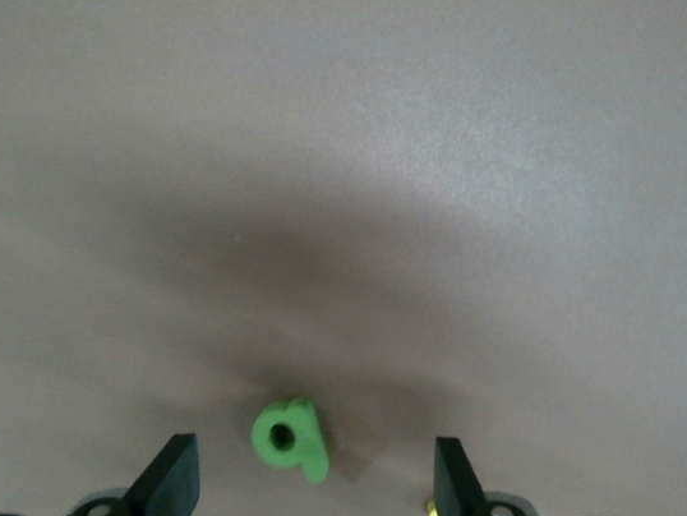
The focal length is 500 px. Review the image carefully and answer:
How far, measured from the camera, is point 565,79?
0.168m

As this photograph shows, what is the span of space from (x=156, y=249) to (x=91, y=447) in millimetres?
88

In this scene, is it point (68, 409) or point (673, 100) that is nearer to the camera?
point (673, 100)

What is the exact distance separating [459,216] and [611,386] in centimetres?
8.7

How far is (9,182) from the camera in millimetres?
186

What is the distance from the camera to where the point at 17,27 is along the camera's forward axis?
0.178 m

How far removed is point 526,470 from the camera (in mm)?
188

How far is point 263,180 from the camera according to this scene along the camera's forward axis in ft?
0.590

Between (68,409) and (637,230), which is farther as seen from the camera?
(68,409)

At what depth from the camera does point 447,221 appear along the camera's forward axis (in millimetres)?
177

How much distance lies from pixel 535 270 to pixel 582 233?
21 millimetres

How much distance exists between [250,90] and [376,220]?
0.063 meters

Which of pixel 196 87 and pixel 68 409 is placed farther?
pixel 68 409

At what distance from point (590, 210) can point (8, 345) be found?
0.227 meters

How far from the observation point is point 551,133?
0.560ft

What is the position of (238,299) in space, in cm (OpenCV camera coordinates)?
(-4.0, 1.6, 18.6)

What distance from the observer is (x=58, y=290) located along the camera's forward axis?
191mm

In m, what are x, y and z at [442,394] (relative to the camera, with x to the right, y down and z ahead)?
(0.038, 0.052, 0.186)

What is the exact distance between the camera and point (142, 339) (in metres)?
0.191

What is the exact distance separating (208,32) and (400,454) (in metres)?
0.171

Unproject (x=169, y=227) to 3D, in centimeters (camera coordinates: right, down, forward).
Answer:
(-6.5, -1.1, 18.4)
